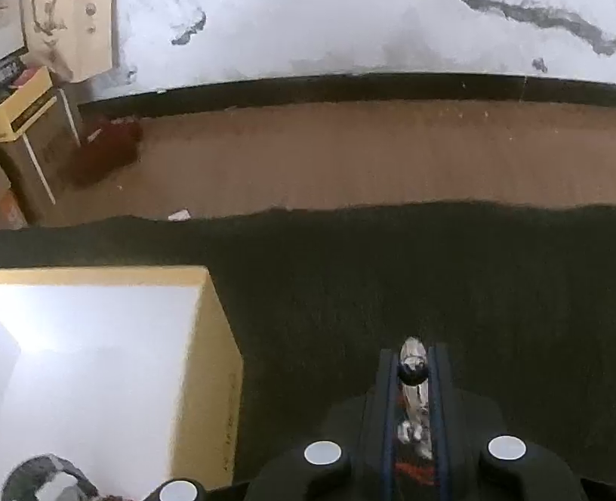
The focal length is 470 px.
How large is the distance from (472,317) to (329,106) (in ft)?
4.327

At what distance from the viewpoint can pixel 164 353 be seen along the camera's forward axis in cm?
36.0

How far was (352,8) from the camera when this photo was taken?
1.353 metres

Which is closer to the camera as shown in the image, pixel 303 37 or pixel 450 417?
pixel 450 417

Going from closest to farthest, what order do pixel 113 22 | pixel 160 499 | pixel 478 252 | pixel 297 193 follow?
pixel 160 499
pixel 478 252
pixel 297 193
pixel 113 22

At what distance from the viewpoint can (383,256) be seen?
1.423 ft

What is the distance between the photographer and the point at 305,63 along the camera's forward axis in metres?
1.498

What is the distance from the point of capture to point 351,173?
4.231 feet

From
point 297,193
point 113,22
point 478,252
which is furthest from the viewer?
point 113,22

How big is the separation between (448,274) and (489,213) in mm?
103

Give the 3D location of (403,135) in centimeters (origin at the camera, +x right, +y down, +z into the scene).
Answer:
(29.4, -36.3, 140.7)

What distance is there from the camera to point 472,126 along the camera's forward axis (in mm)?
1419

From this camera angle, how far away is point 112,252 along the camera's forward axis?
1.567 ft

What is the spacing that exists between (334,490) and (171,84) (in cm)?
169.6

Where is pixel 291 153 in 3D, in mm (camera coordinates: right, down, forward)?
(-56, -293, 1389)

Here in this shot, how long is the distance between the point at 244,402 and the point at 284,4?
1.357 meters

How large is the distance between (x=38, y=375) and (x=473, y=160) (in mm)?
1243

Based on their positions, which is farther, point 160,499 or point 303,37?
point 303,37

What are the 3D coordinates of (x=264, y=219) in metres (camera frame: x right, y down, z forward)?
(-0.046, -0.032, 0.488)

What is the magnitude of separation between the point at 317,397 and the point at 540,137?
136.0cm

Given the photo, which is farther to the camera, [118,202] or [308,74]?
[308,74]

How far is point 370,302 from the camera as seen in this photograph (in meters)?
0.396

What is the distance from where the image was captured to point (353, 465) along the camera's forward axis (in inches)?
3.12
